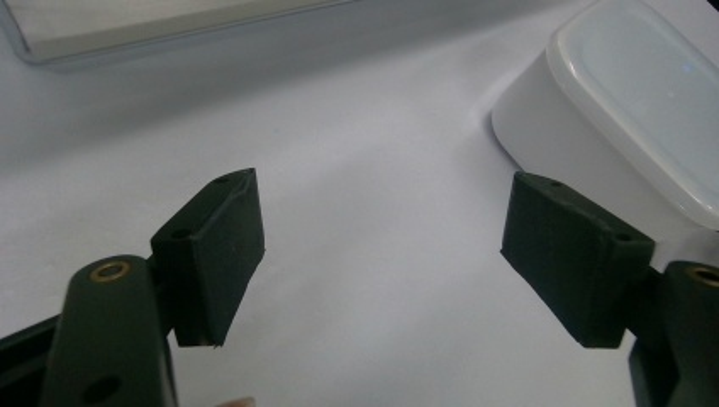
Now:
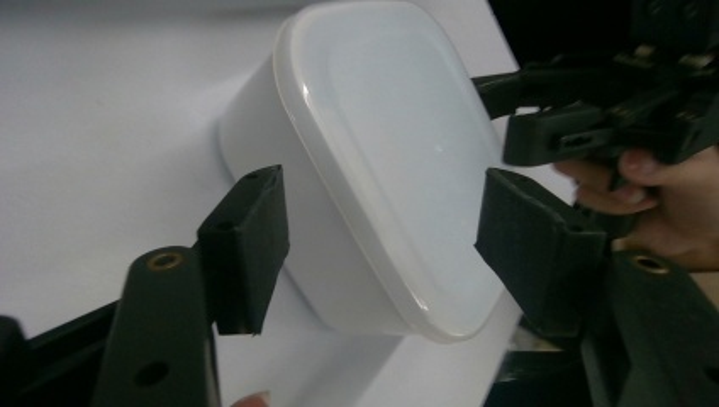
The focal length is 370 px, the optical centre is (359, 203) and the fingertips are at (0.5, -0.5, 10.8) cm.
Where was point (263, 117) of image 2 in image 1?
[536, 96]
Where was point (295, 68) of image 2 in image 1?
[563, 53]
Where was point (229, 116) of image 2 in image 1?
[500, 105]
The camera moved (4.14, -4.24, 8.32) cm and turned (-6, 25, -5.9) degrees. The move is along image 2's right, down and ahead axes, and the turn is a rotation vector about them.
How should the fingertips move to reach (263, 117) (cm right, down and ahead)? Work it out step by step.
Match in image 1: (536, 96)
Lens distortion: small
Without the rotation = (536, 96) rotated by (6, -25, 5.9) degrees = (376, 76)
Shift in x = 376 - 263 = 113 px
Pixels from centre = 376 - 359 = 17 px
Depth = (focal length * move right - pixels from centre * move ahead) / shift = (370 * 4.14 - 17 * 8.32) / 113 = (1531.8 - 141.44) / 113 = 1390.36 / 113 = 12.3 cm
Right of the camera = (x - centre x) * depth / focal length = (263 - 359) * 12.3 / 370 = -3.2 cm
Down from the camera = (y - centre y) * depth / focal length = (117 - 203) * 12.3 / 370 = -2.9 cm
From the fingertips = (right, down, depth) - fingertips = (-3.2, -2.9, 12.3) - (0.5, -0.5, 10.8) = (-3.7, -2.4, 1.5) cm
Would closing now pinch that exact spot? no
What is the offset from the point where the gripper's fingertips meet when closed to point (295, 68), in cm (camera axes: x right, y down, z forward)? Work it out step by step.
Match in image 1: (563, 53)
Lens distortion: small
Without the rotation = (563, 53) rotated by (6, -25, 5.9) degrees = (403, 42)
Shift in x = 403 - 295 = 108 px
Pixels from centre = 403 - 359 = 44 px
Depth = (focal length * move right - pixels from centre * move ahead) / shift = (370 * 4.14 - 44 * 8.32) / 108 = (1531.8 - 366.08) / 108 = 1165.72 / 108 = 10.8 cm
Right of the camera = (x - centre x) * depth / focal length = (295 - 359) * 10.8 / 370 = -1.9 cm
Down from the camera = (y - centre y) * depth / focal length = (68 - 203) * 10.8 / 370 = -3.9 cm
From the fingertips = (right, down, depth) - fingertips = (-1.9, -3.9, 10.8) - (0.5, -0.5, 10.8) = (-2.4, -3.4, 0.0) cm
Would closing now pinch that exact spot? no
